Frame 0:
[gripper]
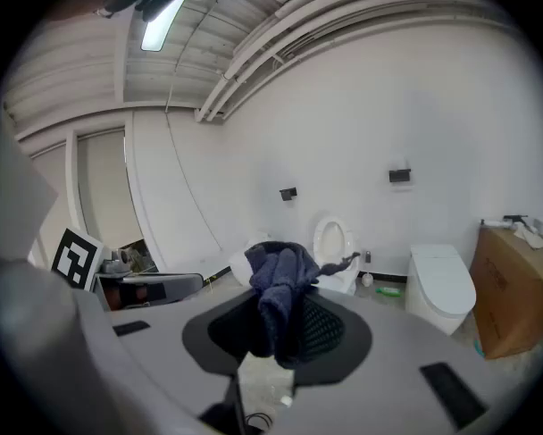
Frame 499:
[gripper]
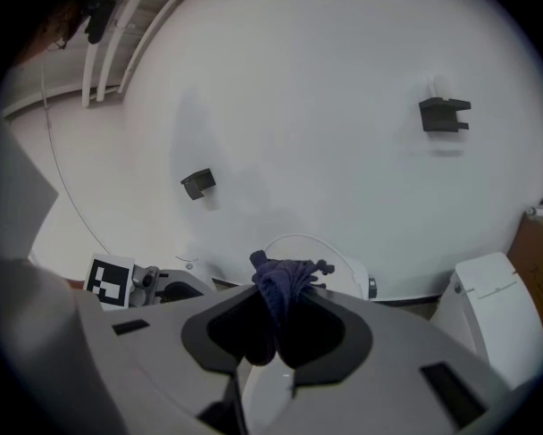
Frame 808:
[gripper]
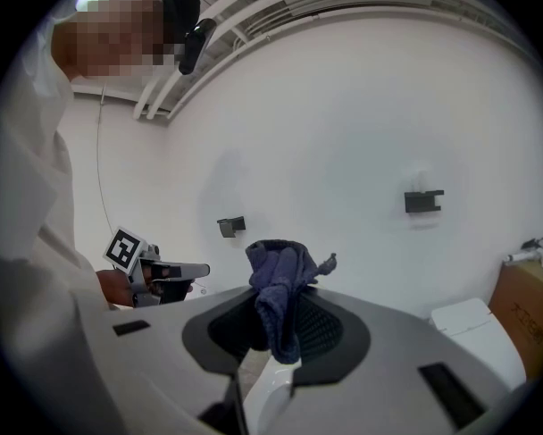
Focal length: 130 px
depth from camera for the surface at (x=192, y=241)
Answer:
1352 millimetres
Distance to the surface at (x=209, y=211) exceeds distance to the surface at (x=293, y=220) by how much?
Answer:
345 millimetres
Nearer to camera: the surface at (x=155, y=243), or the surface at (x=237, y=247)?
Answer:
The surface at (x=237, y=247)
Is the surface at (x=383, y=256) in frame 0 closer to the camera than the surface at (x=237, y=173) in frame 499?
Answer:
No
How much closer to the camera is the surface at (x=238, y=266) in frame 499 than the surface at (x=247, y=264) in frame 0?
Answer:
459 millimetres
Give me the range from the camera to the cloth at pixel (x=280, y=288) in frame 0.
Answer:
82 millimetres
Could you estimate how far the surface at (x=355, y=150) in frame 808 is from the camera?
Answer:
560 millimetres
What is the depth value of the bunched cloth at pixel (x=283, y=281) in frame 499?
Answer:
90 millimetres
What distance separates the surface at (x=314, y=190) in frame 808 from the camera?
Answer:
695 millimetres
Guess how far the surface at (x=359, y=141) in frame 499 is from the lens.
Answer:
376 millimetres
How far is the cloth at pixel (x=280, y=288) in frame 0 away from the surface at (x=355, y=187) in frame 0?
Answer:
1327 millimetres
